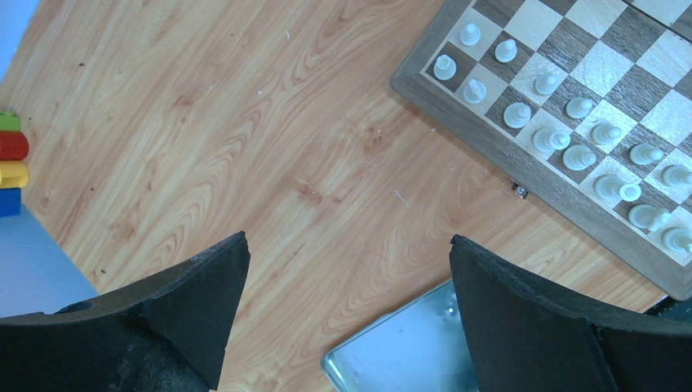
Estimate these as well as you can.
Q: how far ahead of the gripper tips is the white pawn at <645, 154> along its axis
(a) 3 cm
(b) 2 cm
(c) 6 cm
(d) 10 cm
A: d
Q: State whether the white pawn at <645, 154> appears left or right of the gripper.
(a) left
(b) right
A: b
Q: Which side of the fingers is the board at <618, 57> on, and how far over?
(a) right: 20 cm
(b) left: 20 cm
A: a
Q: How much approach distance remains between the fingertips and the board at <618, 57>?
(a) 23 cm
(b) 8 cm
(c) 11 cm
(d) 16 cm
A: d
